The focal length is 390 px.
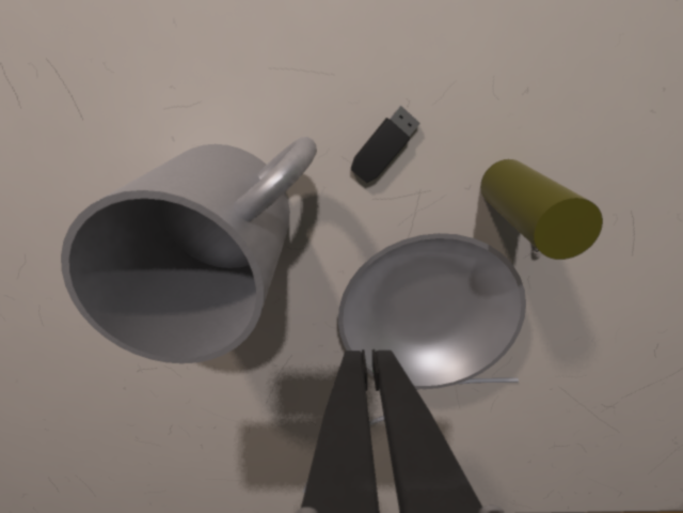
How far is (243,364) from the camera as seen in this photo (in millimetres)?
289

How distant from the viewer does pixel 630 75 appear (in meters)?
0.204

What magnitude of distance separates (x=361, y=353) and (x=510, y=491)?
0.992 feet

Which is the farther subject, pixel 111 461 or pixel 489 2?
pixel 111 461

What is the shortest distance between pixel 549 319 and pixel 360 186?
16.1 centimetres

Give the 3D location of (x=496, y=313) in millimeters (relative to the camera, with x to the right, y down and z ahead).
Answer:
(99, 37, 253)

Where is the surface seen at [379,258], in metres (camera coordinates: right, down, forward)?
(0.022, 0.001, 0.225)

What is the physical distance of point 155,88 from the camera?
207mm

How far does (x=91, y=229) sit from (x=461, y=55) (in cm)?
19.0

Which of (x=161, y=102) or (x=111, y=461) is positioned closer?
(x=161, y=102)

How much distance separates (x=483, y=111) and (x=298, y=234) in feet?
0.412

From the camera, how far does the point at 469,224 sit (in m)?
0.241

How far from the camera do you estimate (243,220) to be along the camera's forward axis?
0.158 meters

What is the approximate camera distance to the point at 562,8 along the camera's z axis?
0.628 feet

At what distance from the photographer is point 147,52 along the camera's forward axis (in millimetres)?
200

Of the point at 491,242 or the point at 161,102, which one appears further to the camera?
the point at 491,242

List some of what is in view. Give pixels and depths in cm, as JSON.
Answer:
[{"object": "bowl", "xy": [434, 308], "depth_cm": 26.3}, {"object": "cylinder", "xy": [542, 210], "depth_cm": 16.3}, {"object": "mug", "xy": [179, 255], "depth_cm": 23.8}, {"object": "plug", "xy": [384, 144], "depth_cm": 21.3}]

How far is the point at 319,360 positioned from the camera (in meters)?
0.288
